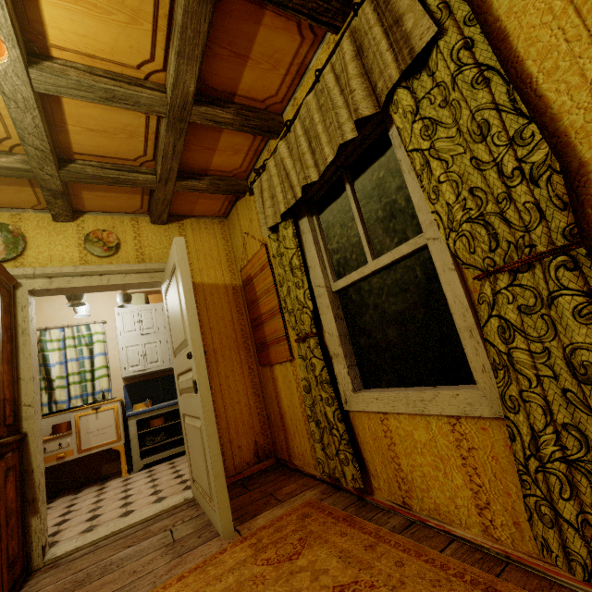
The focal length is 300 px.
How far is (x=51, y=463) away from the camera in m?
3.78

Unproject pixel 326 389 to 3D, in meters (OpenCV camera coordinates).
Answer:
(0.21, 0.66, 2.07)

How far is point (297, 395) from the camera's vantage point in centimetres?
264

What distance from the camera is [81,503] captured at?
3391 mm

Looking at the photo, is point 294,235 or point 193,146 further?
point 193,146

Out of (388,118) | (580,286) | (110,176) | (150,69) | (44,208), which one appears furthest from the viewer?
(44,208)

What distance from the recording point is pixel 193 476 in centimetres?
261

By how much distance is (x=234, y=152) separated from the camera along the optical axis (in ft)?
8.81

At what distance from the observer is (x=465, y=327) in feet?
4.21

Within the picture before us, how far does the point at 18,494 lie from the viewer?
2.09 meters

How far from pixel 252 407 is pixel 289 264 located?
1.80 metres

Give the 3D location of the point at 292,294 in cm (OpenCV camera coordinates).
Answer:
(-3, -1, 233)

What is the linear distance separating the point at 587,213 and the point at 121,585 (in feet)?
9.31

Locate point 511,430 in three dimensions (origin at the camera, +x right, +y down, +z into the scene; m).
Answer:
(0.80, 0.50, 1.10)

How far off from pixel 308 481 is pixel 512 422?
193 cm

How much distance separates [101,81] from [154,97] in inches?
11.3

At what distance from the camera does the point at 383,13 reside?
51.4 inches

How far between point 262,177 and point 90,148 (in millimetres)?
1328

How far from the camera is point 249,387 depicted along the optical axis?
327 cm

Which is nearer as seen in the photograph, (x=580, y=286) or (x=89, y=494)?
(x=580, y=286)

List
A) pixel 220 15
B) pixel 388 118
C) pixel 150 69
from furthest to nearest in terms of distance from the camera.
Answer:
pixel 150 69, pixel 220 15, pixel 388 118

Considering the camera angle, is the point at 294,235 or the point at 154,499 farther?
the point at 154,499

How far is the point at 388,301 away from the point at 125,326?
4476mm
